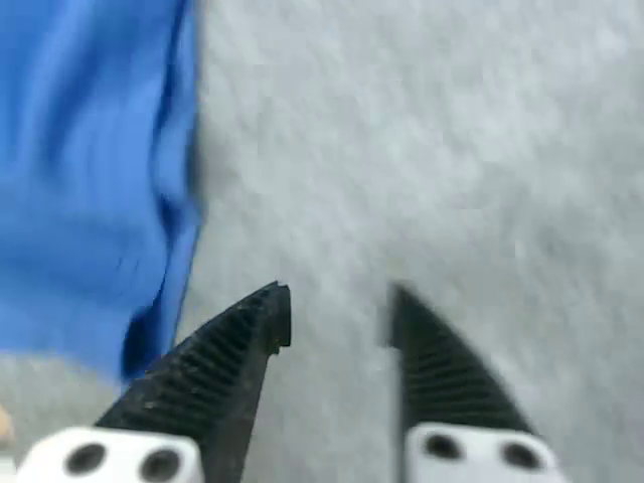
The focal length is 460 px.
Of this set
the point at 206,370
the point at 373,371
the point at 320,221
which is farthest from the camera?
the point at 373,371

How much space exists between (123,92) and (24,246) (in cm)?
6.9

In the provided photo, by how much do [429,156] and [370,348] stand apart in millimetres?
77

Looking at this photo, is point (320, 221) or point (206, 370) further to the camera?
point (320, 221)

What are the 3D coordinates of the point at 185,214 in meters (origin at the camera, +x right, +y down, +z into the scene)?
(-0.046, -0.007, 0.159)

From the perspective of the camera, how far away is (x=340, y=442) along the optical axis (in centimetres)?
19.6

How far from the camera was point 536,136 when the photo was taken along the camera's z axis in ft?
0.477

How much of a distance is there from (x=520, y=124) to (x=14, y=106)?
6.33 inches

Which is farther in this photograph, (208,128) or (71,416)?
(71,416)

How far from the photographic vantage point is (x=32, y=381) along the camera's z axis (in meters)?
0.190

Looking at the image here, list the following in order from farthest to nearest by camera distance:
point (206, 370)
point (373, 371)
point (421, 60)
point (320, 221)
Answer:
1. point (373, 371)
2. point (320, 221)
3. point (421, 60)
4. point (206, 370)

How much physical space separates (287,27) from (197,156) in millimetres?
49

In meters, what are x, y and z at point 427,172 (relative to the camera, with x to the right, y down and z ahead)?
(0.036, -0.021, 0.151)

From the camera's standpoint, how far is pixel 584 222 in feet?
0.510

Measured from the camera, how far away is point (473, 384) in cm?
9.2

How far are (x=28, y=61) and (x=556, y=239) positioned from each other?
181 millimetres

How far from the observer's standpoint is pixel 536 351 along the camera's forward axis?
17.5 cm

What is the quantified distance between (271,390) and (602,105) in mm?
155

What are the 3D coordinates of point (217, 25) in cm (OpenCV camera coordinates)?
(-2.9, -6.2, 13.6)

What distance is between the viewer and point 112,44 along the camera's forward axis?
0.138m

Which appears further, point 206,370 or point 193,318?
point 193,318

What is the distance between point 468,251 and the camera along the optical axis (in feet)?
0.528

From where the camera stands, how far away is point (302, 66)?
0.140 meters
